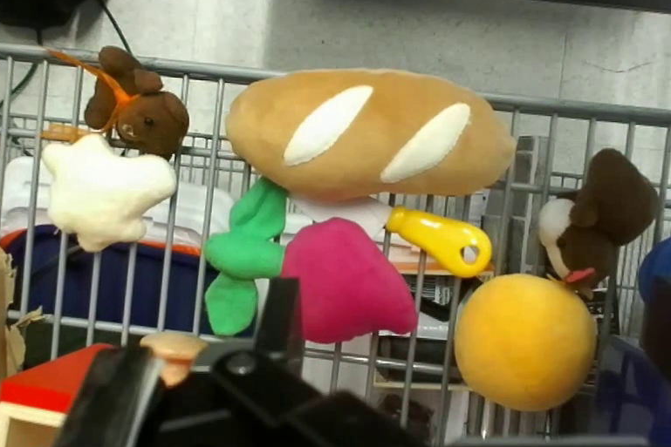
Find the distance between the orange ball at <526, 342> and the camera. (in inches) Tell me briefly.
The distance from the camera to the orange ball at <526, 342> is 11.5 inches.
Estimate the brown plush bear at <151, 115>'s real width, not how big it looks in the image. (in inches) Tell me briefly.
The physical width of the brown plush bear at <151, 115> comes out to 1.4 inches.
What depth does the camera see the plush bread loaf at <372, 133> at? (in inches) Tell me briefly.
The plush bread loaf at <372, 133> lies at roughly 11.4 inches from the camera.
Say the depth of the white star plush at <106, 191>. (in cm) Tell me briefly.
The white star plush at <106, 191> is at a depth of 32.7 centimetres.
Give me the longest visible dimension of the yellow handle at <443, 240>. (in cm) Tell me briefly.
Along its longest axis, the yellow handle at <443, 240> measures 5.6 centimetres.
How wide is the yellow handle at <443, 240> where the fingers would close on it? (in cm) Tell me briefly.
The real-world width of the yellow handle at <443, 240> is close to 2.3 centimetres.
